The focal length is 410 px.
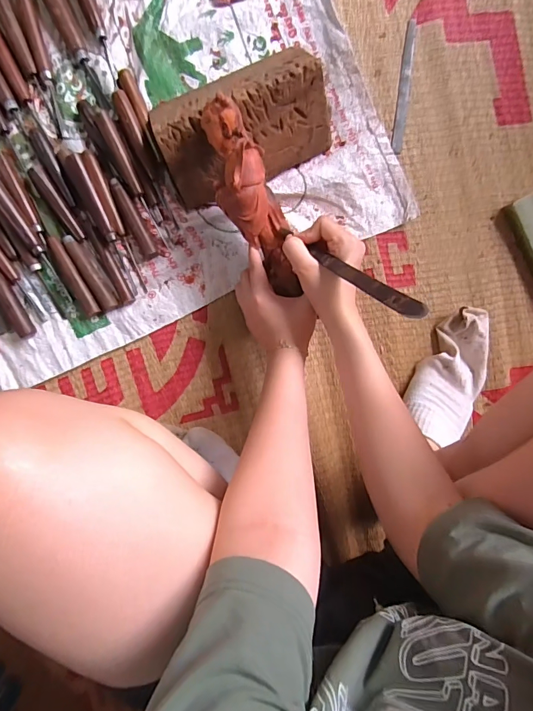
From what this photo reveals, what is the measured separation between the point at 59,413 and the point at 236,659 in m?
0.174

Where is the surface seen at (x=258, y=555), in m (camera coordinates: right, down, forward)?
(-0.006, 0.131, 0.266)

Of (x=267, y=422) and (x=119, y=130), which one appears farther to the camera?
(x=119, y=130)

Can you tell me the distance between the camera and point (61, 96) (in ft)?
1.688

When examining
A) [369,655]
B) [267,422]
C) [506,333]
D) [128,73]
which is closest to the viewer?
[369,655]

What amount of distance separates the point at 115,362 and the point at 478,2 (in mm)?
669

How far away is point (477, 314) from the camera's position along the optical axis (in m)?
0.545

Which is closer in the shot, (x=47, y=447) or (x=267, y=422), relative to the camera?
(x=47, y=447)

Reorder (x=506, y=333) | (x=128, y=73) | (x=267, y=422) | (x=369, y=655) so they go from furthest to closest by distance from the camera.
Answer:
(x=506, y=333) > (x=128, y=73) > (x=267, y=422) > (x=369, y=655)

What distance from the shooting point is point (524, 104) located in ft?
1.759

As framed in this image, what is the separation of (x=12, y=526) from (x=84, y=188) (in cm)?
43.2

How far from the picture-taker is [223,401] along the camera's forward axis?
570 millimetres

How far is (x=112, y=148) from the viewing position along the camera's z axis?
19.84 inches

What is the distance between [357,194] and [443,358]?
24.8 centimetres

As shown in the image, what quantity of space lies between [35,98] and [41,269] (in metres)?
0.214

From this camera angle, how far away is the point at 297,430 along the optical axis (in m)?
0.373

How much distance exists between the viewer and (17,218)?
20.09 inches

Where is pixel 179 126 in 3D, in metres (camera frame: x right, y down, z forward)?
(-0.100, -0.264, 0.466)

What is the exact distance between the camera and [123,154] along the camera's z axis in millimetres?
503

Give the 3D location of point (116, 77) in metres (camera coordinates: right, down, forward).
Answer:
(-0.191, -0.354, 0.517)

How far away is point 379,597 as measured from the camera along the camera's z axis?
371 mm

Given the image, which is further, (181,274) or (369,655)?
(181,274)

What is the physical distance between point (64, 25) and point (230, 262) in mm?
346
